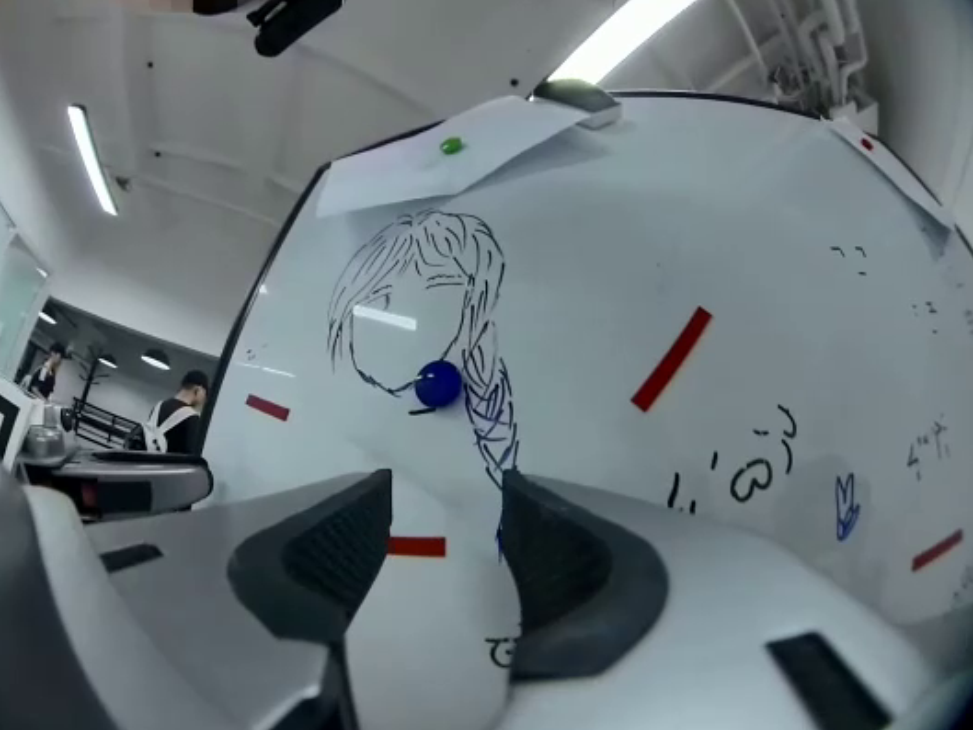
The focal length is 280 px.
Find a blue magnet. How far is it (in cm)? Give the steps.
Pixel: (436, 383)
Opposite edges: (421, 398), (456, 371)
Size in pixels = sqrt((456 - 421)^2 + (398 - 371)^2) = 44 px
Actual size: about 2.6 cm
Depth = focal length * actual size / size in pixels = 280 * 2.6 / 44 = 16.5 cm
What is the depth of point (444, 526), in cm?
12.9
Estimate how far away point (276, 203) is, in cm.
256.2
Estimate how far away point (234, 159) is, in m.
2.016
